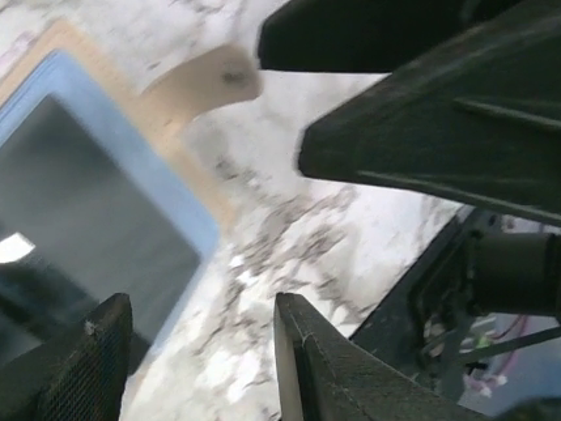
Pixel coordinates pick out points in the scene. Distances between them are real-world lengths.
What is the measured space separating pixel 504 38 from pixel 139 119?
129 millimetres

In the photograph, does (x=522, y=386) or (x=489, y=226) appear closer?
(x=489, y=226)

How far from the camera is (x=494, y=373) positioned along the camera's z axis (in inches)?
19.58

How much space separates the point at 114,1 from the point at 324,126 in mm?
119

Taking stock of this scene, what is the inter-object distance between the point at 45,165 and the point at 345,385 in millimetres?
126

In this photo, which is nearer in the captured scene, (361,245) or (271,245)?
(271,245)

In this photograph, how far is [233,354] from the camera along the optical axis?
0.250 m

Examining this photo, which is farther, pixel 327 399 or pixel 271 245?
pixel 271 245

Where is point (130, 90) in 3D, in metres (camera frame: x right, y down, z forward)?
(-0.056, -0.044, 0.207)

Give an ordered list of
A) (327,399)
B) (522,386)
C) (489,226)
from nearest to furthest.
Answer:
(327,399)
(489,226)
(522,386)

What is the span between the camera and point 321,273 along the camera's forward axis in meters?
0.306

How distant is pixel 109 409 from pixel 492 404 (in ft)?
1.531

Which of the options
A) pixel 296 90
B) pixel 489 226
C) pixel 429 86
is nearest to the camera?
pixel 429 86

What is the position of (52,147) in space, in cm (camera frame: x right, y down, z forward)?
(-7.1, -2.0, 17.3)

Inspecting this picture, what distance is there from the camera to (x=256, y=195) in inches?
10.51

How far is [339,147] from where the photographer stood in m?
0.130

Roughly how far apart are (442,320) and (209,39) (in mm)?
267

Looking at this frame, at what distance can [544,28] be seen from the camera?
0.119m

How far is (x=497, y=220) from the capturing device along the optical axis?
1.669 ft

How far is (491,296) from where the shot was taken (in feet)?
1.407

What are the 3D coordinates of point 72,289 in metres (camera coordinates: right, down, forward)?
(-0.068, 0.026, 0.178)

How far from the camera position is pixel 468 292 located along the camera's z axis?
0.435 meters

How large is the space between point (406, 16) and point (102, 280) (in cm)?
12.8
